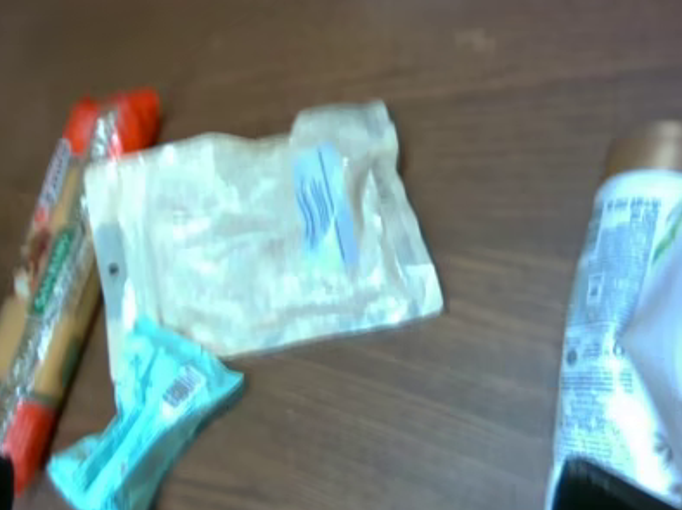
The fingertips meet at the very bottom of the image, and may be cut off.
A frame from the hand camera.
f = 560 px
what sideways move puts the gripper in line with the pale green packet at column 177, row 384? Use a full sentence.
In the left-right direction, the pale green packet at column 177, row 384 is displaced from the claw by 62 millimetres left.
The pale blue label at column 321, row 173 within 200 millimetres of the fingers' ends?
No
Find the depth of the pale green packet at column 177, row 384. Use a full sentence.
The distance between the lens and the pale green packet at column 177, row 384 is 336 millimetres.
